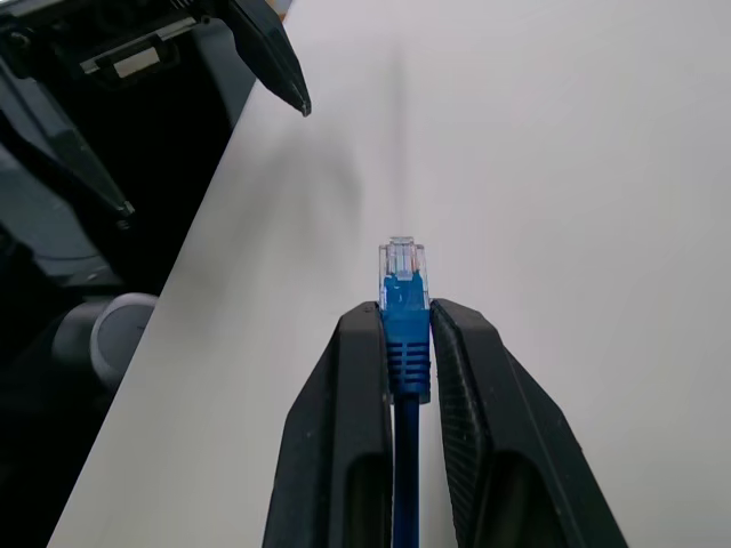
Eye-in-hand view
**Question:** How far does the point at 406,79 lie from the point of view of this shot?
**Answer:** about 11.0 inches

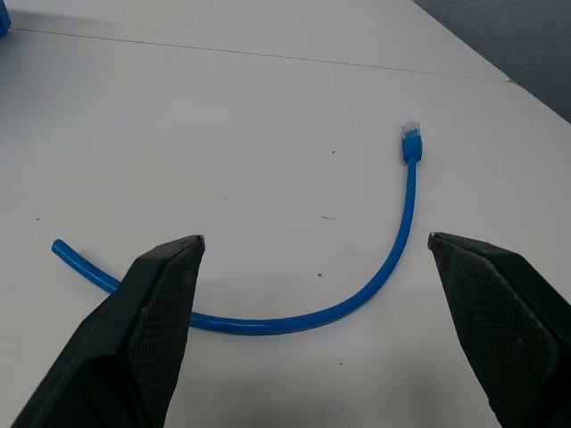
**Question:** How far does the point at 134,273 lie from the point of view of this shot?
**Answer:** about 2.8 inches

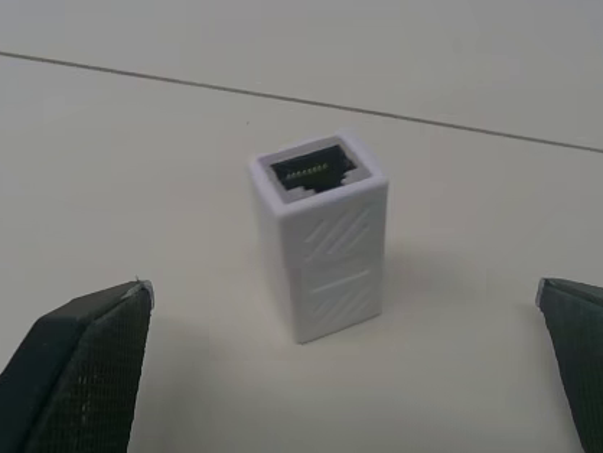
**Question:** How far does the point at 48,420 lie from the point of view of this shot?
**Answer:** about 2.3 inches

